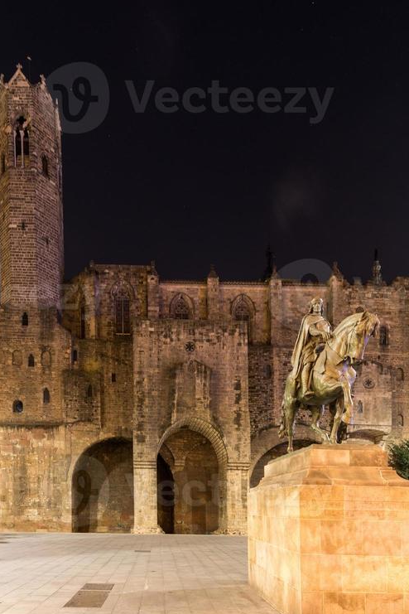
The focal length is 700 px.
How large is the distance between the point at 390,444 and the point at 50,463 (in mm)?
21087

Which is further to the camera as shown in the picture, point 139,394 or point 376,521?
point 139,394

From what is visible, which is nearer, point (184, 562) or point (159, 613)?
point (159, 613)

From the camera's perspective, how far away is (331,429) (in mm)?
11730

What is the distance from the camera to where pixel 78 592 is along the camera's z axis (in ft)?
40.2

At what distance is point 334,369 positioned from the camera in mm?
11728

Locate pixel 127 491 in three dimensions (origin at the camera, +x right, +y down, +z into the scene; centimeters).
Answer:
(-504, 1206, 4621)

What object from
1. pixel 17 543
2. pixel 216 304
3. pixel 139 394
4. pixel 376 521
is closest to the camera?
pixel 376 521

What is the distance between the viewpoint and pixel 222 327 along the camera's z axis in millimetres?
44020

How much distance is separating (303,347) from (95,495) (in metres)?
36.1

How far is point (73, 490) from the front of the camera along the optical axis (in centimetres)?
4272

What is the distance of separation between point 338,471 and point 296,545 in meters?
1.18

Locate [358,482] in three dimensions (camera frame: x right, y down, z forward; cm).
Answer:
(211, 240, 957)

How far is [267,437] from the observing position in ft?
149

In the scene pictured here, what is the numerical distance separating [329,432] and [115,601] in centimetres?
446

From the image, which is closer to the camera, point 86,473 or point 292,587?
point 292,587

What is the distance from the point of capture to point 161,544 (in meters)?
26.2

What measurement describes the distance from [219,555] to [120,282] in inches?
1200

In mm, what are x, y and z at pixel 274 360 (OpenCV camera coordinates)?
(4653, 3526, 46679)

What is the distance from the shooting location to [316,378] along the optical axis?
11.9 m

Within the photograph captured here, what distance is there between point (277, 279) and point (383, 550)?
41090mm

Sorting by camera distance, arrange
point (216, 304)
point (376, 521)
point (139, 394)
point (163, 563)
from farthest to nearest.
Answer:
point (216, 304) > point (139, 394) > point (163, 563) > point (376, 521)

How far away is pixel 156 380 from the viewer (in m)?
42.5
